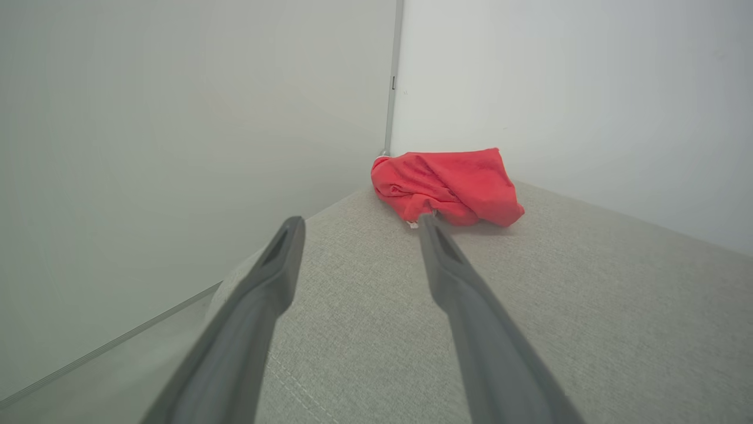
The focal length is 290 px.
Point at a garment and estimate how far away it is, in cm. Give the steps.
Position in the image: (450, 186)
Edges: (377, 194), (514, 186)
Size in the image = sqrt((514 - 377)^2 + (194 - 186)^2) = 137 px
Real size ≈ 16.8 cm
Depth = focal length * real size / size in the image = 290 * 16.8 / 137 = 35.6 cm
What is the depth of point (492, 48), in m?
0.661
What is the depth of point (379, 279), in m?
0.297
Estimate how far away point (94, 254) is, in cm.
45.3
